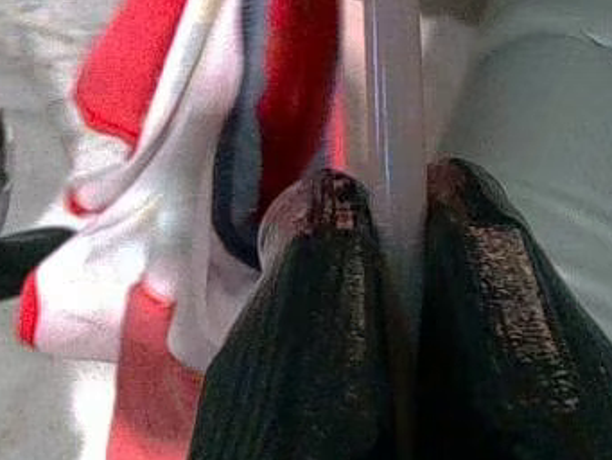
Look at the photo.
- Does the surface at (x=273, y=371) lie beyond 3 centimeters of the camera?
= yes
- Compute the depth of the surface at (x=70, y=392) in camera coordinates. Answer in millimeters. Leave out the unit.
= 768
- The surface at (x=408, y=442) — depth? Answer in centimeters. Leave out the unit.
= 7.5
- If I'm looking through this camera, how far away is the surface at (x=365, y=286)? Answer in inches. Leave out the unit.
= 2.7
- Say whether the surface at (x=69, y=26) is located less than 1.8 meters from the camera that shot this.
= yes
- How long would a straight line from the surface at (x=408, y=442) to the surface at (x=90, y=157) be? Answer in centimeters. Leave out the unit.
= 84.5
